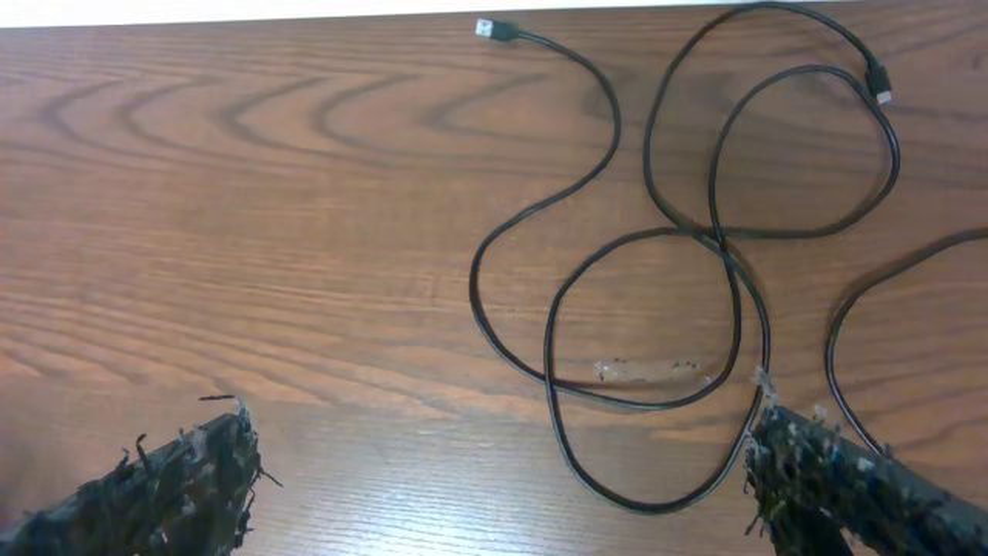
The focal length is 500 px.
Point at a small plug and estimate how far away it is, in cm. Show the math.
Pixel: (880, 84)
Edges: (872, 67), (886, 102)
Apparent size = sqrt((886 - 872)^2 + (102 - 67)^2) = 38 px
Real size ≈ 2.9 cm
Depth = focal length * real size / apparent size = 500 * 2.9 / 38 = 38.2 cm
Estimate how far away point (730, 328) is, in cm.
36.3
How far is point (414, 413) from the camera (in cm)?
38.4
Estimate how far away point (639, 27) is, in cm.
42.1
